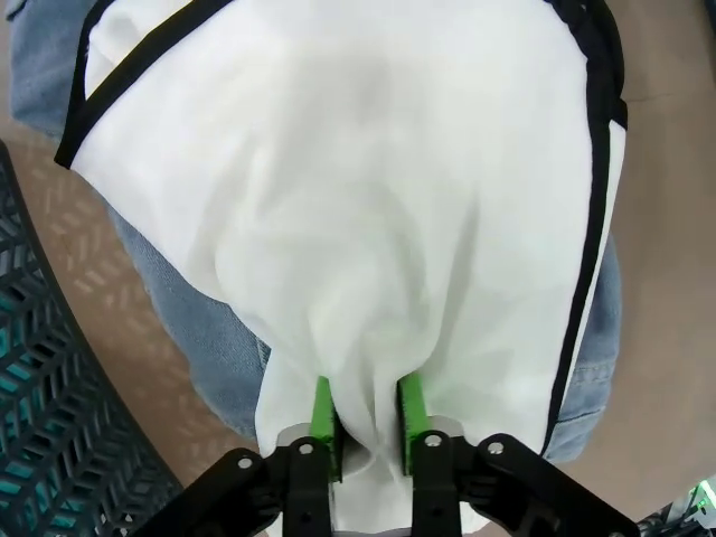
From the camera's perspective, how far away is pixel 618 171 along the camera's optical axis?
126 mm

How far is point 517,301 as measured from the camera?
13.7 cm

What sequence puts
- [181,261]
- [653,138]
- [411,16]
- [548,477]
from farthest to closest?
[653,138] > [181,261] > [411,16] > [548,477]

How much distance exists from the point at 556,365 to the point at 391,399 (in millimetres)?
72

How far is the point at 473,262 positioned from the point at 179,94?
0.118m

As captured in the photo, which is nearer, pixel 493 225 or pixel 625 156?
pixel 493 225

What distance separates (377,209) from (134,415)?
21.1 cm

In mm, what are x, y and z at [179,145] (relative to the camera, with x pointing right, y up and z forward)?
(-60, 42, 125)

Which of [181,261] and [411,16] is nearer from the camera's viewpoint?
[411,16]

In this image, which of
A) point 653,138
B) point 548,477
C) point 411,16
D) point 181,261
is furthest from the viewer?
point 653,138

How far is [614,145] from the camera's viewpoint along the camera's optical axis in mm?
122

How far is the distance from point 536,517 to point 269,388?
10.5 centimetres

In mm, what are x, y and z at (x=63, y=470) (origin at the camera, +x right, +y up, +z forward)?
(-149, -102, 148)

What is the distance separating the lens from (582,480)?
0.238 meters

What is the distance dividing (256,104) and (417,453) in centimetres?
11.4

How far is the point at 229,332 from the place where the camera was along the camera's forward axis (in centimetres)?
16.4

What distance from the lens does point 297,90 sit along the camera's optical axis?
0.390ft

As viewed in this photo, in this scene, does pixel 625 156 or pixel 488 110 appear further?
pixel 625 156

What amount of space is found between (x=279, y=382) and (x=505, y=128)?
0.398ft

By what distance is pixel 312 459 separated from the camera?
95 millimetres

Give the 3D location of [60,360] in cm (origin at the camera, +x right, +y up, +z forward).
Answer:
(-16.4, -5.0, 17.9)

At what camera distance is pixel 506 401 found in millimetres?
148

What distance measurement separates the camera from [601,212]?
0.128 m
